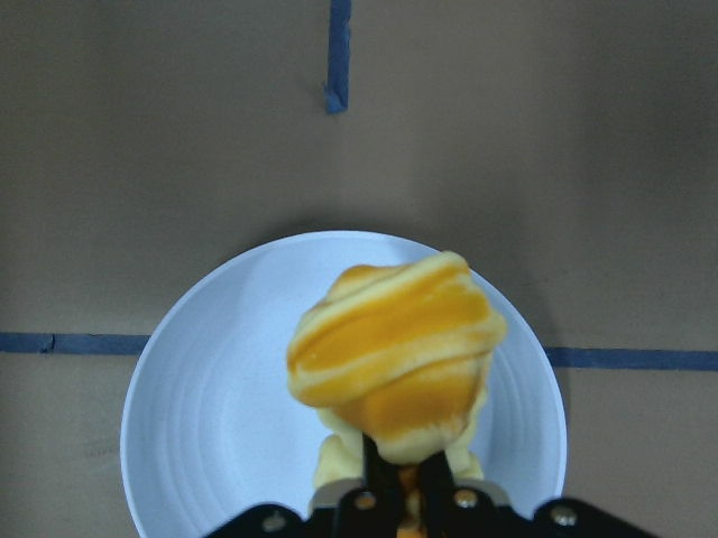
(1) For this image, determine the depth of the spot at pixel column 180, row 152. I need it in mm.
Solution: 249 millimeters
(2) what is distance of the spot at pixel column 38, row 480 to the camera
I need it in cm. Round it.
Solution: 26 centimeters
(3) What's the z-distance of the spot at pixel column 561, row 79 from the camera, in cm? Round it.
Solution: 25 centimeters
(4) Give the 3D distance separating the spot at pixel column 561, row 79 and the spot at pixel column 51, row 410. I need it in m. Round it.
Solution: 0.30 meters
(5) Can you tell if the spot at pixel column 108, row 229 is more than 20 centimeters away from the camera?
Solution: yep
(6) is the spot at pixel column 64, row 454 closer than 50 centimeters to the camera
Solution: yep
